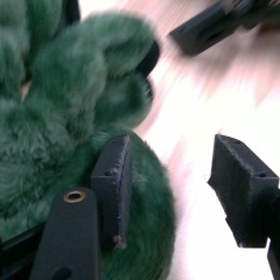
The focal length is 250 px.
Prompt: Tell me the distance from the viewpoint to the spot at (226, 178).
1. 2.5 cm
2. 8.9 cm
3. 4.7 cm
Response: 2. 8.9 cm

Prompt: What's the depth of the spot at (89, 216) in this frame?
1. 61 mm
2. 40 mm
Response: 1. 61 mm

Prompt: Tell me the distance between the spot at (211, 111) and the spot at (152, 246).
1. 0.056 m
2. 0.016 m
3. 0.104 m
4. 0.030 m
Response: 3. 0.104 m

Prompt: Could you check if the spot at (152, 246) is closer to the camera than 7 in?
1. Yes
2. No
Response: 1. Yes

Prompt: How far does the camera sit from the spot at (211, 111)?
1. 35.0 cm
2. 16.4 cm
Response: 2. 16.4 cm

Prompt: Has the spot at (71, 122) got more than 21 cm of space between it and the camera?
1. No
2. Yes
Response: 1. No

